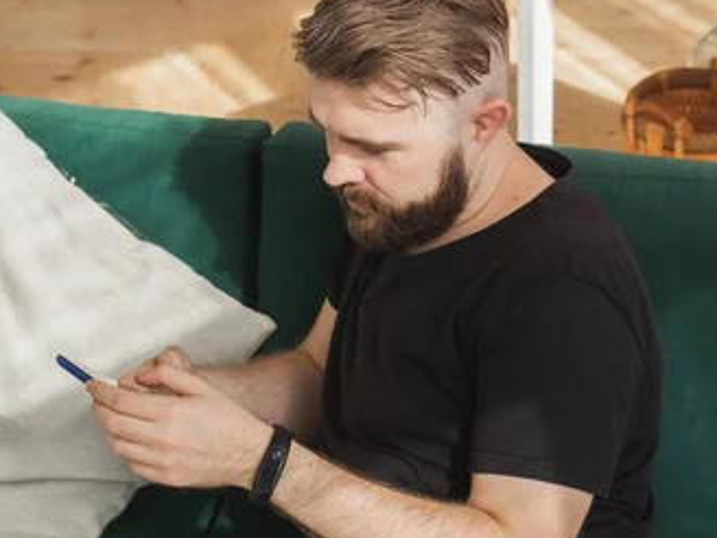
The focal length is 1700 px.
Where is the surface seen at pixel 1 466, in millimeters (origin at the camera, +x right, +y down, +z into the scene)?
(-450, 249, 2129)

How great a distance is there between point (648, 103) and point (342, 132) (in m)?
1.46

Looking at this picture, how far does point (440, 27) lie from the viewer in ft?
5.55

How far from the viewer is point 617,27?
13.7ft

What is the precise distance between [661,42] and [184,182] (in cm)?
216

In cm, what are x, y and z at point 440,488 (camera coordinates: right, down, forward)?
(9, 23, 178)

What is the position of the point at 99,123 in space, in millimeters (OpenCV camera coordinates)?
(-342, -192, 2240)

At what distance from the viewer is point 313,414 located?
6.67 feet

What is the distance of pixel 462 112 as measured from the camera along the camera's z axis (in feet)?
5.66

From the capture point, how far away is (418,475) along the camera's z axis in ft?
5.88

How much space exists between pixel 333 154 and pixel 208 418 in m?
0.31

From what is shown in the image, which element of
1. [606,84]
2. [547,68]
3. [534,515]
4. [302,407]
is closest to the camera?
[534,515]

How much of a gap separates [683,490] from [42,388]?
2.63ft

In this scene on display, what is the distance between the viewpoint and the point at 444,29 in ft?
5.56

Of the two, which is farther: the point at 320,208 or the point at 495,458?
the point at 320,208

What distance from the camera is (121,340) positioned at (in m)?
2.15

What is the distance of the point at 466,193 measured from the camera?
5.79ft

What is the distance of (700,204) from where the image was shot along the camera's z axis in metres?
1.90

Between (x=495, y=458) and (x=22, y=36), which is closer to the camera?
(x=495, y=458)

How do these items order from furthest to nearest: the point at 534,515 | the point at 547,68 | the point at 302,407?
the point at 547,68
the point at 302,407
the point at 534,515

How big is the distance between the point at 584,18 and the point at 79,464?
246 centimetres

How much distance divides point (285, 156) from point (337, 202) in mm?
93
